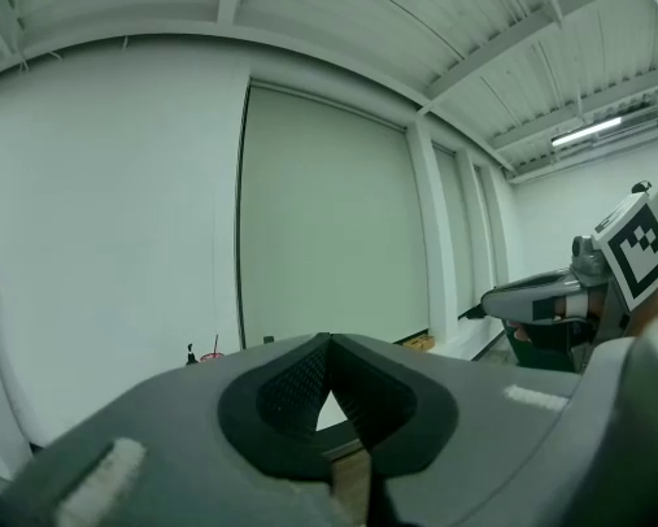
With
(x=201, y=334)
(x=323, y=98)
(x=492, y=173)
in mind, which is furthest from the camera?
(x=492, y=173)

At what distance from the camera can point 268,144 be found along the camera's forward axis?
3.388ft

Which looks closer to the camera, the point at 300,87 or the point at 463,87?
the point at 300,87

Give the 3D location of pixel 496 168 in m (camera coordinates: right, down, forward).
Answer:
(2.737, -1.451, 2.367)

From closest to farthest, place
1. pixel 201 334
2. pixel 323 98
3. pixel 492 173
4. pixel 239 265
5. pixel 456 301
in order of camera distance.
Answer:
1. pixel 201 334
2. pixel 239 265
3. pixel 323 98
4. pixel 456 301
5. pixel 492 173

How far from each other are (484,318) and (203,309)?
8.043 feet

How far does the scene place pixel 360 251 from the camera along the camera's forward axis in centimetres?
130.2

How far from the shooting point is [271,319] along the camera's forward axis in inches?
41.43

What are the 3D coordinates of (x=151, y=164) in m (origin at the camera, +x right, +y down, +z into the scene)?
(-0.801, -0.422, 0.612)

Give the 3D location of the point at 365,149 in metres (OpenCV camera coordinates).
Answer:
(0.291, -0.880, 1.353)

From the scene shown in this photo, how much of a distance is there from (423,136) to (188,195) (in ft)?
6.373

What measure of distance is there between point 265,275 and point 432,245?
133.2cm

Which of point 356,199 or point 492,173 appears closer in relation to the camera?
point 356,199

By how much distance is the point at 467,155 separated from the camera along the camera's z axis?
6.177 ft

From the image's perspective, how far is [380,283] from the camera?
54.21 inches

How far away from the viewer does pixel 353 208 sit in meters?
1.289

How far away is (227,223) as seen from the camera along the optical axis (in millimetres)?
790

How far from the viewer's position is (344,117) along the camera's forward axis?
128.0cm

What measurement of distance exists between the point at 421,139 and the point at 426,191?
512 mm

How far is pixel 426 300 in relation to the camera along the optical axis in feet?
5.226

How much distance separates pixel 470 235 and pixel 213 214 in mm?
2512

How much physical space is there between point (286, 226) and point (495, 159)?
136.41 inches

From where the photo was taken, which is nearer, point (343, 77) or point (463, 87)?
point (343, 77)
